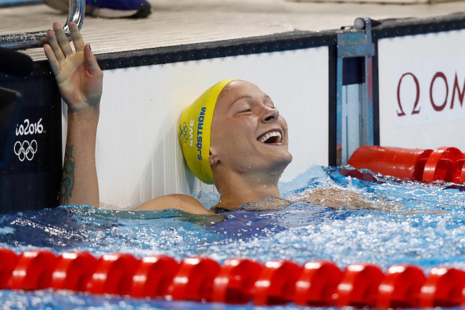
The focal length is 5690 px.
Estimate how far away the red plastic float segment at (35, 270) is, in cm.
1231.8
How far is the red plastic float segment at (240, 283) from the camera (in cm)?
1226.0
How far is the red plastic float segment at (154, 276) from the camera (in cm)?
1228.3
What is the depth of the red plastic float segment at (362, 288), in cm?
1221.6
